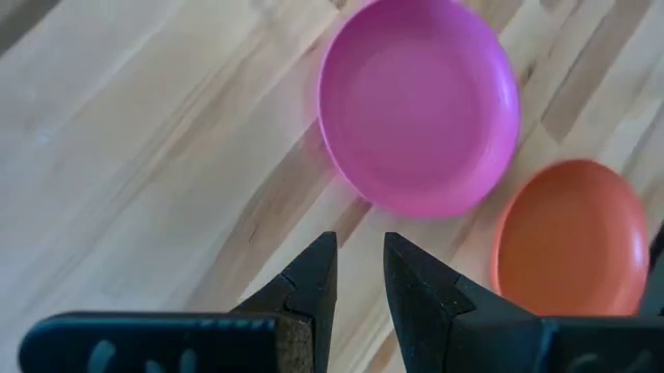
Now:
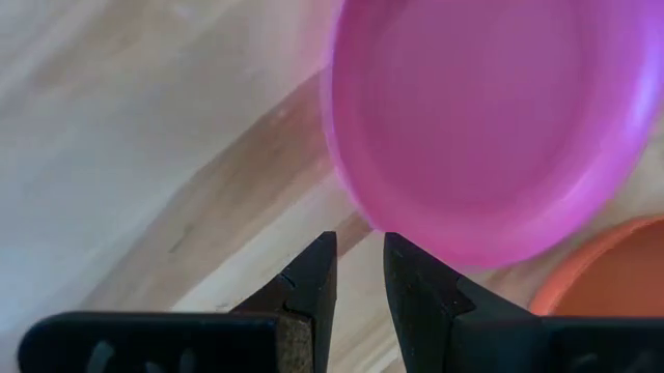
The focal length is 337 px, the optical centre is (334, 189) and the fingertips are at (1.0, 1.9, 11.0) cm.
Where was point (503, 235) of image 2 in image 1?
[453, 194]
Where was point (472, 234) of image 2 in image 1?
[433, 199]
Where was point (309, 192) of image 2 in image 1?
[324, 191]
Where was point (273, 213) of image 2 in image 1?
[305, 208]
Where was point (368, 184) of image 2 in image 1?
[360, 177]
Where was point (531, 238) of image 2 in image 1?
[470, 192]
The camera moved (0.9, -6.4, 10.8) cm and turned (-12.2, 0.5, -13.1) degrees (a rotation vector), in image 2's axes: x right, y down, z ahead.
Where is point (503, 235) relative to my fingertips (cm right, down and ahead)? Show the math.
Match in image 1: (453, 194)
Lens distortion: small
Corrected for the turn = (453, 194) rotated by (12.2, -0.5, 13.1) degrees = (455, 149)
Disparity in y = 149 - 235 = -86 px
Pixels from centre = 149 - 189 = -40 px
Depth = (focal length * move down - pixels from centre * move ahead) / disparity = (337 * (-6.4) - (-40) * 10.8) / (-86) = (-2156.8 - (-432)) / (-86) = -1724.8 / (-86) = 20.1 cm
Right of the camera = (x - centre x) * depth / focal length = (503 - 334) * 20.1 / 337 = 10.1 cm
Down from the camera = (y - centre y) * depth / focal length = (235 - 189) * 20.1 / 337 = 2.7 cm
Offset = (right, down, depth) - fingertips = (10.1, 2.7, 20.1) - (1.0, 1.9, 11.0) = (9.1, 0.8, 9.1) cm
Between the fingers? no
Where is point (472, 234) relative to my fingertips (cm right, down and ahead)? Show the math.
Match in image 1: (433, 199)
Lens distortion: small
Corrected for the turn = (433, 199) rotated by (12.2, -0.5, 13.1) degrees = (434, 149)
Disparity in y = 149 - 234 = -85 px
Pixels from centre = 149 - 189 = -40 px
Depth = (focal length * move down - pixels from centre * move ahead) / disparity = (337 * (-6.4) - (-40) * 10.8) / (-85) = (-2156.8 - (-432)) / (-85) = -1724.8 / (-85) = 20.3 cm
Right of the camera = (x - centre x) * depth / focal length = (472 - 334) * 20.3 / 337 = 8.3 cm
Down from the camera = (y - centre y) * depth / focal length = (234 - 189) * 20.3 / 337 = 2.7 cm
Offset = (right, down, depth) - fingertips = (8.3, 2.7, 20.3) - (1.0, 1.9, 11.0) = (7.3, 0.8, 9.3) cm
Between the fingers? no
